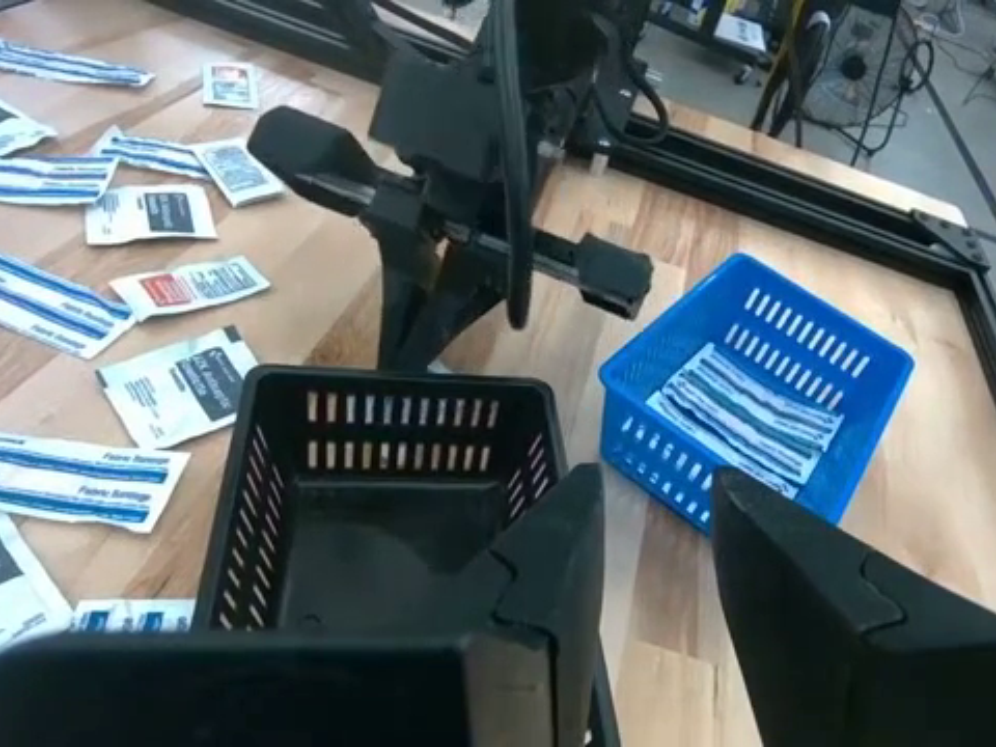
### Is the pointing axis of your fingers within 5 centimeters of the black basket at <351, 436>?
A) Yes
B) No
B

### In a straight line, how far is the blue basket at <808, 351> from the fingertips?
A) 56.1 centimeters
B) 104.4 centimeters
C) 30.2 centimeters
C

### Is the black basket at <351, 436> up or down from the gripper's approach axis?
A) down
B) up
A

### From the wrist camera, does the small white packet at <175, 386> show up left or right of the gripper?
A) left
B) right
A

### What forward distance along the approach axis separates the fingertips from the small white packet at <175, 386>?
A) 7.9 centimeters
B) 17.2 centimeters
B

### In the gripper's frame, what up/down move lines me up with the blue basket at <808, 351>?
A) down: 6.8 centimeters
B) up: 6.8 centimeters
A

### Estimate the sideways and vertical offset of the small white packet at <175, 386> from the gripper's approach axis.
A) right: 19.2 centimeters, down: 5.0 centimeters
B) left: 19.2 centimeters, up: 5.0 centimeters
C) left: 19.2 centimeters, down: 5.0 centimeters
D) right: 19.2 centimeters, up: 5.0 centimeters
C

